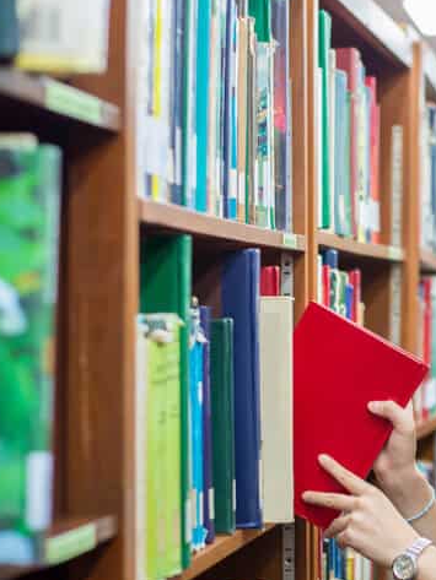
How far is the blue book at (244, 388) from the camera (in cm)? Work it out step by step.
Edge pixels: (240, 250), (242, 528)
Physical span ≈ 36.2 cm
Apparent span = √((242 - 240)² + (528 - 250)²) = 278 px
Focal length ≈ 1190 px
Depth = focal length · physical span / apparent span = 1190 · 36.2 / 278 = 155.0 cm
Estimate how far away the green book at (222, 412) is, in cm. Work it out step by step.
Edge pixels: (219, 317), (224, 534)
Physical span ≈ 27.5 cm
Apparent span = √((224 - 219)² + (534 - 317)²) = 217 px
Depth = focal length · physical span / apparent span = 1190 · 27.5 / 217 = 150.8 cm
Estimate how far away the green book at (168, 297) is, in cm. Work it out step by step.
Edge pixels: (180, 233), (180, 563)
Physical span ≈ 36.8 cm
Apparent span = 563 - 233 = 330 px
Depth = focal length · physical span / apparent span = 1190 · 36.8 / 330 = 132.7 cm
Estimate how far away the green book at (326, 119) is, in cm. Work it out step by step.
Edge pixels: (326, 12), (325, 230)
Physical span ≈ 38.7 cm
Apparent span = √((326 - 325)² + (230 - 12)²) = 218 px
Depth = focal length · physical span / apparent span = 1190 · 38.7 / 218 = 211.3 cm
